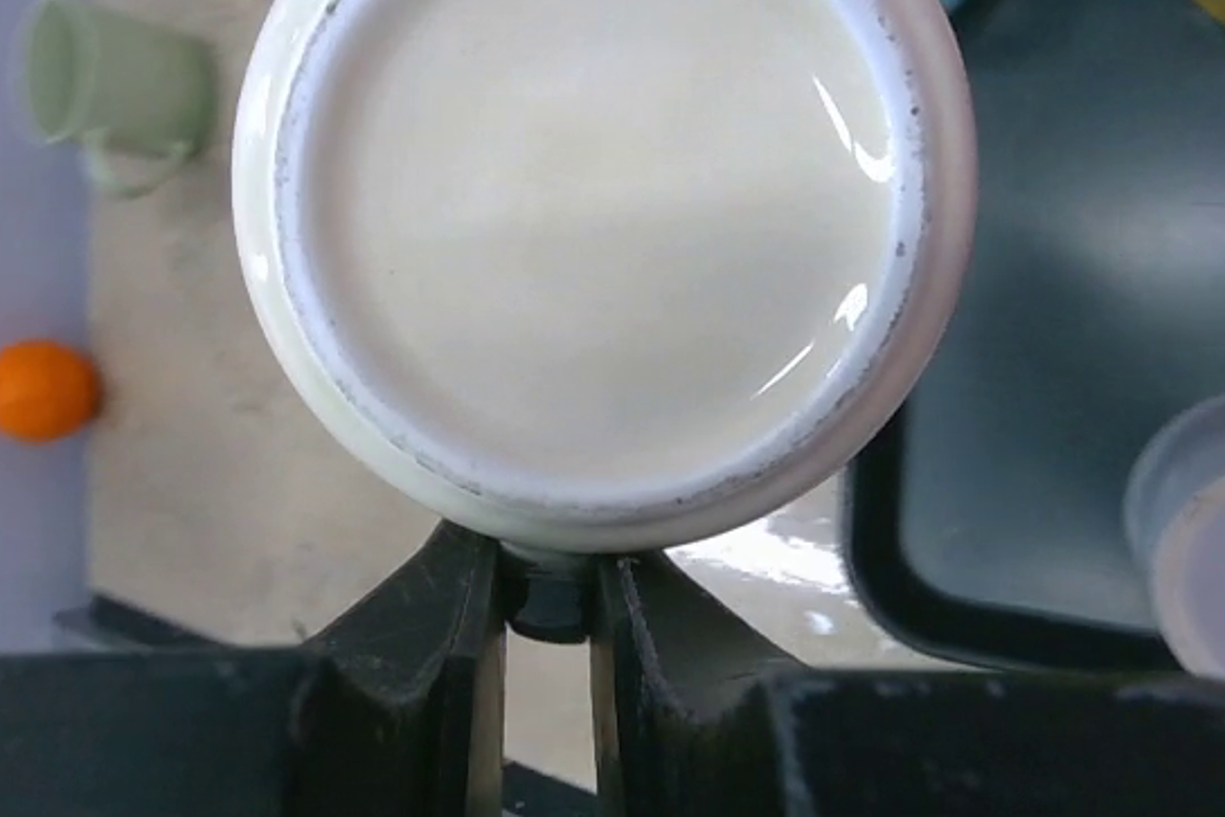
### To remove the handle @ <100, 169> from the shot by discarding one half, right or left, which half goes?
Left.

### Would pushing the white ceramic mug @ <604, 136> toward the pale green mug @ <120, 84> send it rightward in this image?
No.

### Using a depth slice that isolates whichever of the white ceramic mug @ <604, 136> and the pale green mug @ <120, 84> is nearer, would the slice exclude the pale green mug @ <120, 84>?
Yes.

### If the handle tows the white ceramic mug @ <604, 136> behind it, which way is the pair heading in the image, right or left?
Left.

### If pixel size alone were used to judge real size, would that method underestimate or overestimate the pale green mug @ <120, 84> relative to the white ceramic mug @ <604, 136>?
Underestimate.

